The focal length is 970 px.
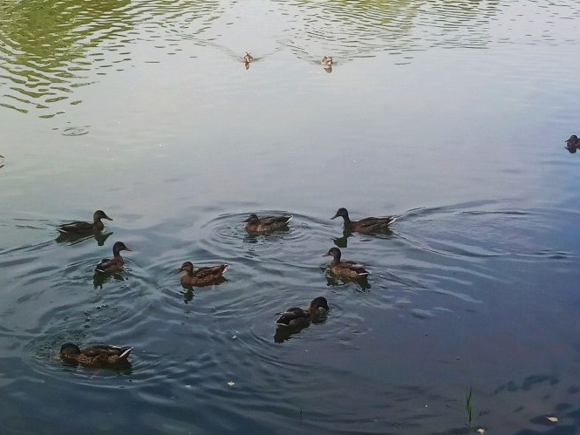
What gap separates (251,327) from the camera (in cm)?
1021

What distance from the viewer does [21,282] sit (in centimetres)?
1106

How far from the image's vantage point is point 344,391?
9.02 meters

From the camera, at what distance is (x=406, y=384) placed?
913 centimetres

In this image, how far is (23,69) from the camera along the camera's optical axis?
2007 centimetres

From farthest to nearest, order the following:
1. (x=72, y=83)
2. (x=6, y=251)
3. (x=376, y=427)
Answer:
(x=72, y=83), (x=6, y=251), (x=376, y=427)

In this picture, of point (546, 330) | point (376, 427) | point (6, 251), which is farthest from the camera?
point (6, 251)

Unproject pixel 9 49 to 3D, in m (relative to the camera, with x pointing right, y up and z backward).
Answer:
(-6.23, 3.75, -21.49)

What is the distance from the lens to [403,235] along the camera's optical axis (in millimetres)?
12346

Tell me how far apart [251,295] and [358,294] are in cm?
120

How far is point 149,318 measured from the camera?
33.9ft

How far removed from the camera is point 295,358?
964 centimetres

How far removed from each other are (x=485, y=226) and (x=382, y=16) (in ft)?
46.8

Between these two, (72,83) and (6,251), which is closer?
(6,251)

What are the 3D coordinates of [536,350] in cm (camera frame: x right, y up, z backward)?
(246, -132, -969)

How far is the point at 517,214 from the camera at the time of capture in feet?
43.0

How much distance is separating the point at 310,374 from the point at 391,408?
958 millimetres

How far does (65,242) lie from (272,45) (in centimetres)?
1170

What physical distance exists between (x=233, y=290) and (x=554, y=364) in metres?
3.59

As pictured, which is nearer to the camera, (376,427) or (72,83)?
(376,427)

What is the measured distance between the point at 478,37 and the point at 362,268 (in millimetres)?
13934

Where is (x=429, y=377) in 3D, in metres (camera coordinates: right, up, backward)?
(1.32, -1.50, -9.24)
